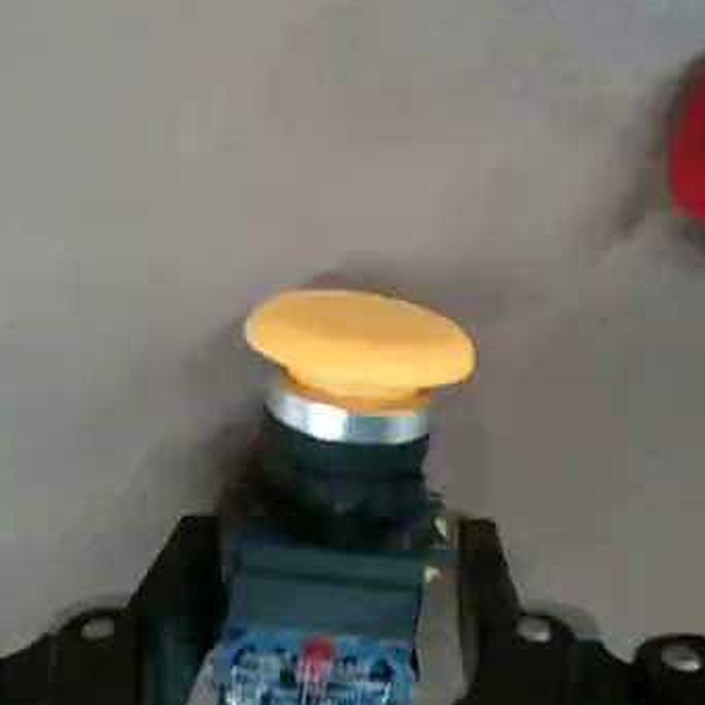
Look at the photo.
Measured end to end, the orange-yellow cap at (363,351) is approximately 36 mm.
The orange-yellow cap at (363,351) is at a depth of 125 mm.
